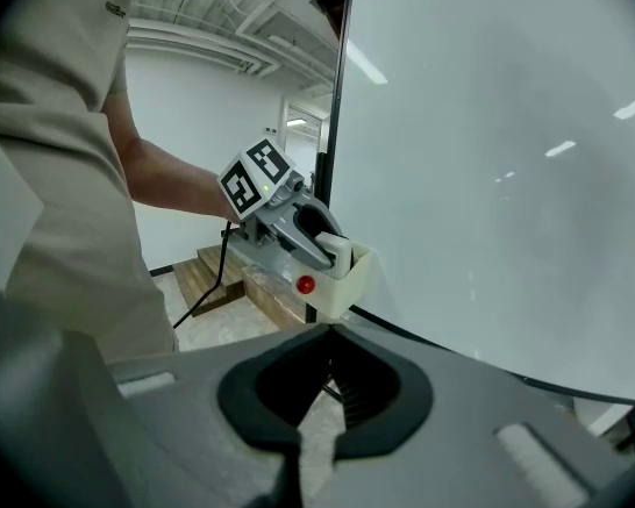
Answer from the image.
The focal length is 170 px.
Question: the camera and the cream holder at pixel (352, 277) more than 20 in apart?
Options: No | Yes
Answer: No

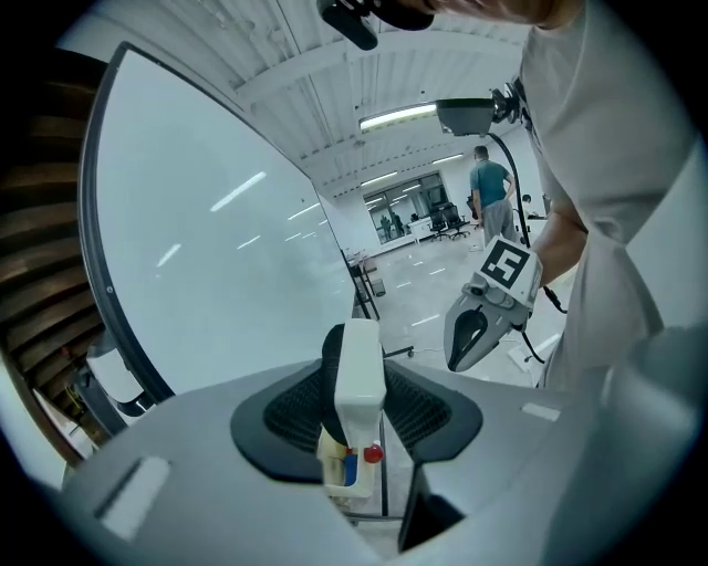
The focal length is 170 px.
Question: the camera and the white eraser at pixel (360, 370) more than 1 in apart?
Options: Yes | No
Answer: Yes

